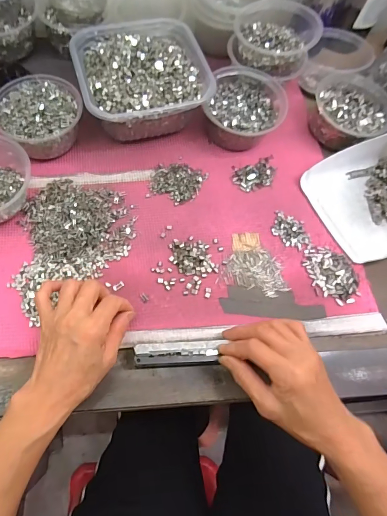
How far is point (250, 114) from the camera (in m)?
0.47
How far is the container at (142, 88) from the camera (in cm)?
50.7
